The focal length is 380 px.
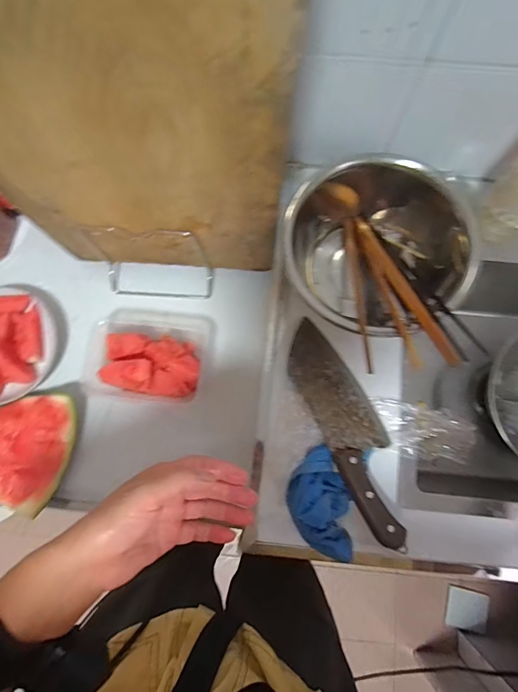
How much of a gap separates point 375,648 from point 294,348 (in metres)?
1.24

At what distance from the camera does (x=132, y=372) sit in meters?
0.53

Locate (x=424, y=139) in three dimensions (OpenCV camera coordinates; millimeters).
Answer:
(204, -255, 472)

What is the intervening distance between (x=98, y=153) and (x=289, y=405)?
0.33m

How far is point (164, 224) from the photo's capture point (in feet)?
1.60

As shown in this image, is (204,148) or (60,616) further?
(204,148)

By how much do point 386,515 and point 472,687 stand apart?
103.8 centimetres

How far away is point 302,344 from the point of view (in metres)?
0.48

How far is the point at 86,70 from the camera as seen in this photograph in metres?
0.27

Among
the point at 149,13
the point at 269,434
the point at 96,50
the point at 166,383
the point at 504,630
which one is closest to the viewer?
the point at 149,13

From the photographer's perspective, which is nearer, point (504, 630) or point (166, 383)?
point (166, 383)

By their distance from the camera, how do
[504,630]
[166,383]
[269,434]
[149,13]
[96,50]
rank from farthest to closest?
[504,630]
[166,383]
[269,434]
[96,50]
[149,13]

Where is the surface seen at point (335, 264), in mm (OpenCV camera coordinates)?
(111, -117, 550)

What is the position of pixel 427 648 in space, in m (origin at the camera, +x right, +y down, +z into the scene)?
(0.526, 0.946, 1.194)

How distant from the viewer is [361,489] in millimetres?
419

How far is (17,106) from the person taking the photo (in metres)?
0.31

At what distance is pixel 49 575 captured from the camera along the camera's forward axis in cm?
26.3

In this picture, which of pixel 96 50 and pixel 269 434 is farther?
pixel 269 434

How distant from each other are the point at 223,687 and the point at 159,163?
1.602 feet

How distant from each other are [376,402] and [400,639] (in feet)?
3.82

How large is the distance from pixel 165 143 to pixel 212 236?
0.515ft

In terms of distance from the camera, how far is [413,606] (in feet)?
4.05

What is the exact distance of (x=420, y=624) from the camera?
47.98 inches
